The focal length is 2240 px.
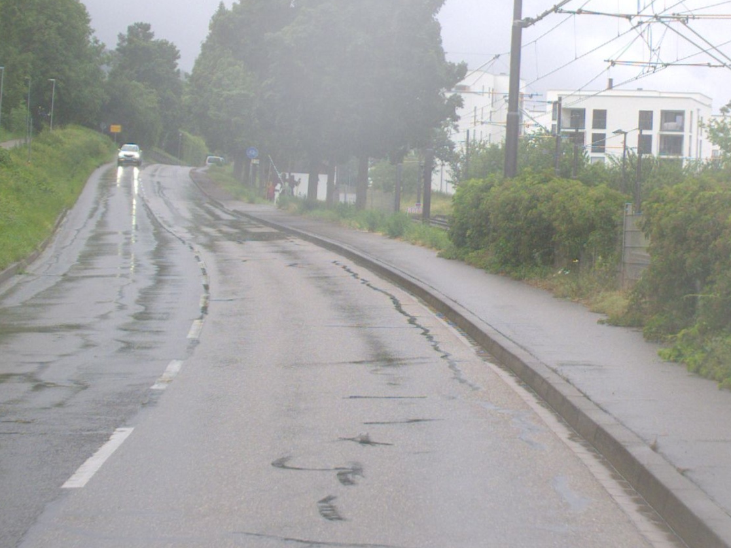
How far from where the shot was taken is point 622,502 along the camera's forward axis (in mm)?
11600

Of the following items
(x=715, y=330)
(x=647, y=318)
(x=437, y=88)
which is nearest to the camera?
(x=715, y=330)

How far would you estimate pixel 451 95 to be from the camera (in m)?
75.7

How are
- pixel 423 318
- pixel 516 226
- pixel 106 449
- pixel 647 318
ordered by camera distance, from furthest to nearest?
pixel 516 226, pixel 423 318, pixel 647 318, pixel 106 449

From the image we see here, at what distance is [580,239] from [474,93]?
43.3 metres

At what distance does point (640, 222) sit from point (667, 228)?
152 inches

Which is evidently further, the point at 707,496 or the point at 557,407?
the point at 557,407

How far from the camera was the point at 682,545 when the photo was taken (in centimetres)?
1003

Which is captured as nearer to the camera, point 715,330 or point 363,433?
point 363,433

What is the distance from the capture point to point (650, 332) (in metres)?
22.9

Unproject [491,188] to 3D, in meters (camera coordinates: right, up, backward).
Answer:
(2.46, 1.67, -43.96)

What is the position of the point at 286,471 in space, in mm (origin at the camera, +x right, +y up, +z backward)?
(-444, -1101, -12620)

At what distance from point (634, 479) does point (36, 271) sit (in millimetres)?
26729

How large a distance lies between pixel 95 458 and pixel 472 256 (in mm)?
30196

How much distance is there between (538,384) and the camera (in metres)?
18.2

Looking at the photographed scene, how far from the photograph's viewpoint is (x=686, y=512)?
10.5m

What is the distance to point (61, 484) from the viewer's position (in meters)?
12.1

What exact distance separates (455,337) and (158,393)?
7359mm

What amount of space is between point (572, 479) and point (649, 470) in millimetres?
449

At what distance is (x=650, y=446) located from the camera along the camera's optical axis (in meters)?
13.0

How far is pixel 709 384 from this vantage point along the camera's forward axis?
55.0 feet

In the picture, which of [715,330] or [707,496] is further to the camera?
[715,330]

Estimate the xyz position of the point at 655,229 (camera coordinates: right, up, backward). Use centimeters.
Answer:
(359, 55, -2771)
